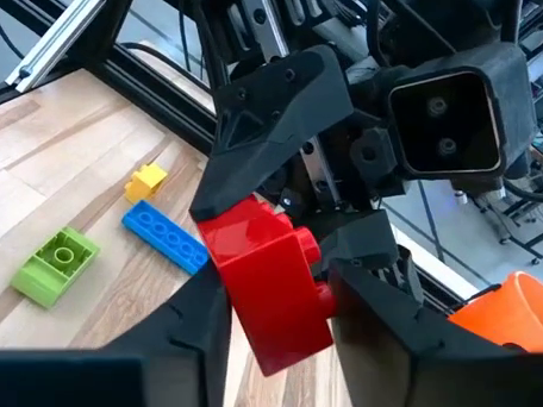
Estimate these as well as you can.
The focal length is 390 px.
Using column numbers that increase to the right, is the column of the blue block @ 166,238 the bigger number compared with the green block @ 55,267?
Yes.

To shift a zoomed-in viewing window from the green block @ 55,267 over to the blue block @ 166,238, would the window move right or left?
Right.

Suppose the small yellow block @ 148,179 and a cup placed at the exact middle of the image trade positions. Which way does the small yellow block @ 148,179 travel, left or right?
Right.

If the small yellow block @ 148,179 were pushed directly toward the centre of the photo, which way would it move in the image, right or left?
Right.

